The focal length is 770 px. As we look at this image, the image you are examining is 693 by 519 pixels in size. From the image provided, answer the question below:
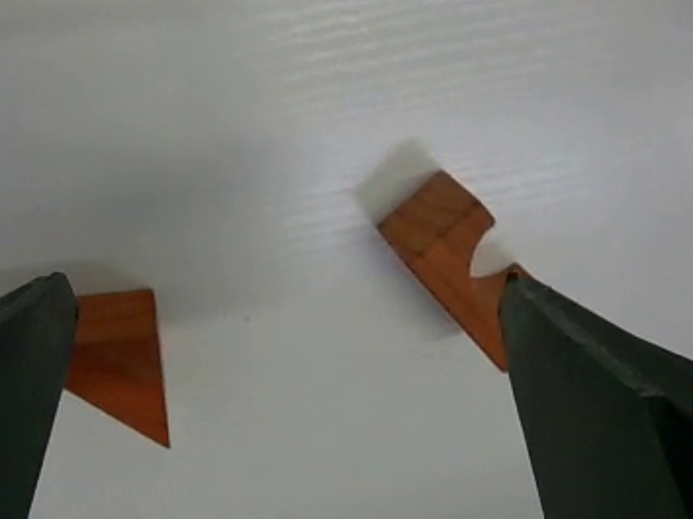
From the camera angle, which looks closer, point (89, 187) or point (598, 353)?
point (598, 353)

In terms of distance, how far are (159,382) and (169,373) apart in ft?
0.103

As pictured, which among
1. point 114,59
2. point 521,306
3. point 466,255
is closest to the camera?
point 521,306

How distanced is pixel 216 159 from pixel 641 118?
148 mm

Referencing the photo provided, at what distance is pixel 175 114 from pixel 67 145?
0.032m

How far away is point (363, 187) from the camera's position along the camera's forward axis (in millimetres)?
248

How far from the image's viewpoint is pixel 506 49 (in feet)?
0.790

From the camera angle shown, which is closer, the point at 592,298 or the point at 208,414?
the point at 208,414

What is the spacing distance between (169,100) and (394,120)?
0.231 feet

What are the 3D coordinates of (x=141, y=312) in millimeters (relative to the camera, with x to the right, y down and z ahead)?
(-62, 16, 231)

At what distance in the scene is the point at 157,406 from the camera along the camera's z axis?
231 millimetres

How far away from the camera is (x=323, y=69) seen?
22.7 cm

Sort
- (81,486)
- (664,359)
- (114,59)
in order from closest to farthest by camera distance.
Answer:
(664,359) → (114,59) → (81,486)

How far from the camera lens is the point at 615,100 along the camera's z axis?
10.26 inches

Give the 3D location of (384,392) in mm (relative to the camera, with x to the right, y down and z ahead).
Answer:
(14, 48, 288)

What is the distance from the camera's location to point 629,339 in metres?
0.108

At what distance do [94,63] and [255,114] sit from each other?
4.8 cm

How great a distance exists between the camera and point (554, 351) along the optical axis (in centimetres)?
11.7

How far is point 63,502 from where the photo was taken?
0.887 feet

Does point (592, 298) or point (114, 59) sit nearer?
point (114, 59)

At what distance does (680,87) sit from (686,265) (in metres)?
0.074

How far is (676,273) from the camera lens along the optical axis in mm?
302

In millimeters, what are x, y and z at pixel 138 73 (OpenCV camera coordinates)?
(-59, -53, 213)
